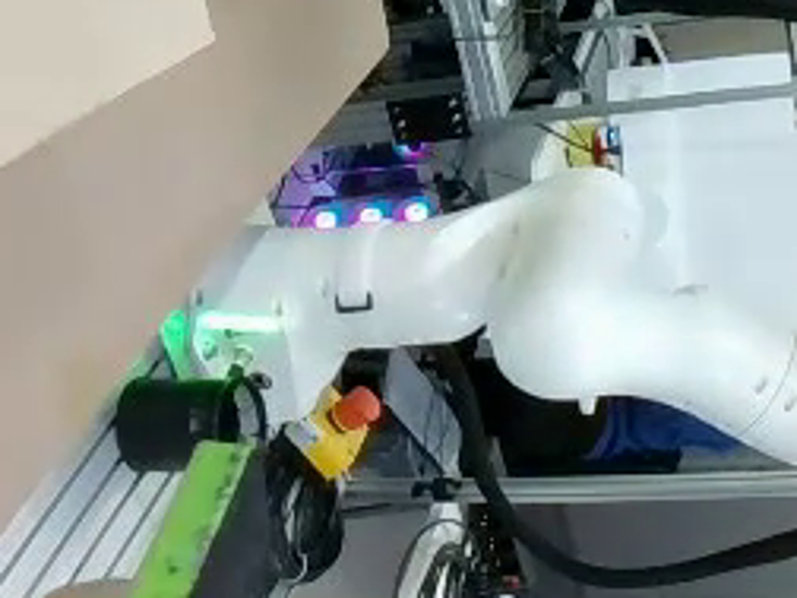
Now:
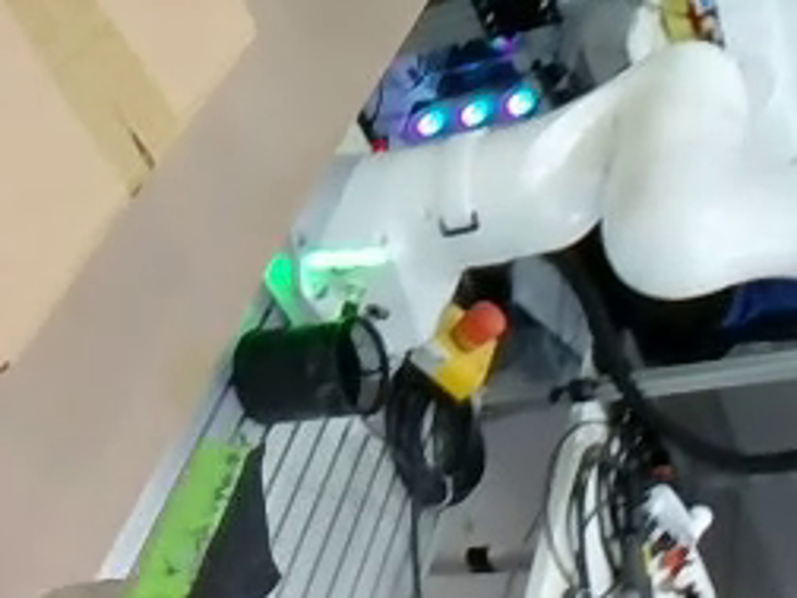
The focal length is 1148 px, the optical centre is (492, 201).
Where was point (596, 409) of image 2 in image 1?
[454, 510]
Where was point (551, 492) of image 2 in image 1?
[402, 584]
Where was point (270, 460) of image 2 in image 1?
[139, 506]
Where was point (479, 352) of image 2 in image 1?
[351, 436]
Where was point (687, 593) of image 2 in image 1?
out of view
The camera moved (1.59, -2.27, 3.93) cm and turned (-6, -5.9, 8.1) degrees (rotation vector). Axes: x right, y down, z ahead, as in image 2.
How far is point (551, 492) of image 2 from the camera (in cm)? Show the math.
Match in image 1: (402, 584)
Lens distortion: too large to triangulate
Depth by eye ≈ 117.8 cm
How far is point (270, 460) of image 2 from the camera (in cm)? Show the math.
Match in image 1: (139, 506)
Lens distortion: too large to triangulate
Depth by eye ≈ 91.7 cm
